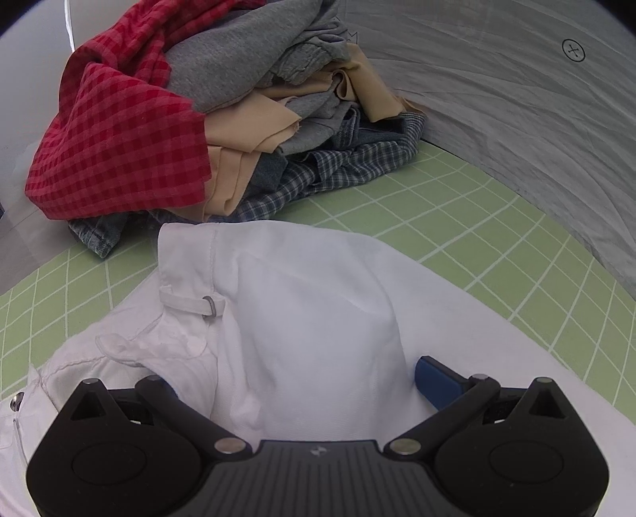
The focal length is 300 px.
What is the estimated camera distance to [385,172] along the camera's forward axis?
29.4 centimetres

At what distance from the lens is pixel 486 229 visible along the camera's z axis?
238mm

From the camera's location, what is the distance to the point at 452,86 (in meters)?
0.316

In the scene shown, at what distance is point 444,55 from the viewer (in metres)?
0.296

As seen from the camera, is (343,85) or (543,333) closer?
(543,333)

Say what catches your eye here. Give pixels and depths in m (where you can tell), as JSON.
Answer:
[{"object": "white garment", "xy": [318, 318]}, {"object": "green grid mat", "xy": [497, 239], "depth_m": 0.230}]

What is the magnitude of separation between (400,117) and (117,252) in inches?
12.35

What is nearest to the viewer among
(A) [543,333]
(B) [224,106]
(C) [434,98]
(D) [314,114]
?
(A) [543,333]

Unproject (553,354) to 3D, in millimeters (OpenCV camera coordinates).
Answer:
(163, 48, 153)

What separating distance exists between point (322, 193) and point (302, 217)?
0.141 feet

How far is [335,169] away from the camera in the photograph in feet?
0.839

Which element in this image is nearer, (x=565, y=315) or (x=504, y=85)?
(x=565, y=315)

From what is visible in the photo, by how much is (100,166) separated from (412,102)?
1.377ft

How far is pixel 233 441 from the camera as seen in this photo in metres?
0.061

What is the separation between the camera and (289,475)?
0.164ft

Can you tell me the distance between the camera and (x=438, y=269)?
204 mm

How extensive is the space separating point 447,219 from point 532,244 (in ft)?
0.305

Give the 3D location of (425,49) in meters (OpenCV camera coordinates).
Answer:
(0.160, -0.356, 0.311)
